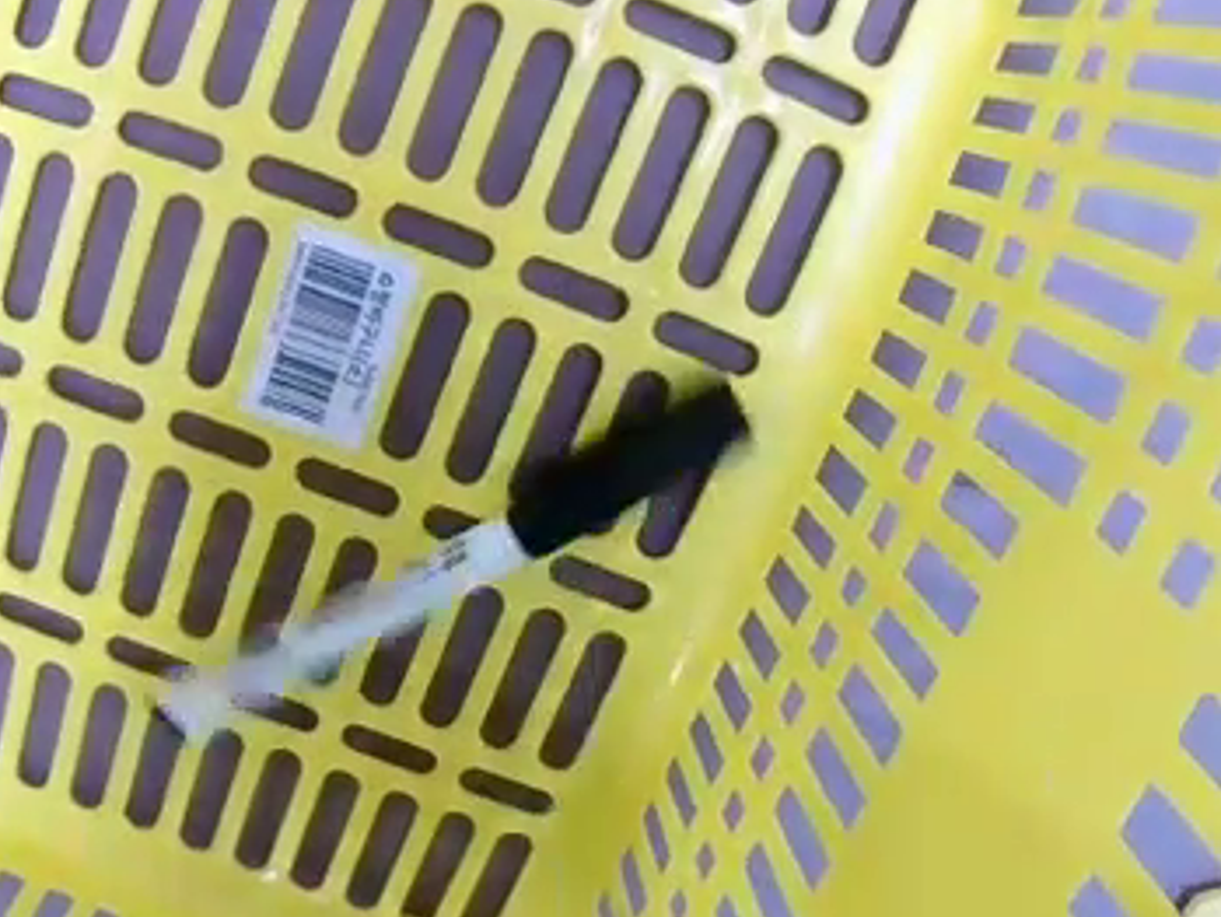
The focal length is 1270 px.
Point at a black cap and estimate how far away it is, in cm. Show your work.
Pixel: (579, 495)
Edges: (511, 528), (739, 413)
Size in pixels = sqrt((739 - 511)^2 + (528 - 413)^2) = 255 px
True size ≈ 5.0 cm
Distance = focal length * true size / size in pixels = 1270 * 5.0 / 255 = 24.9 cm
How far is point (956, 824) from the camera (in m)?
0.16
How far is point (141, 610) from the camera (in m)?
0.27
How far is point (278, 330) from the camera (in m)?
0.24
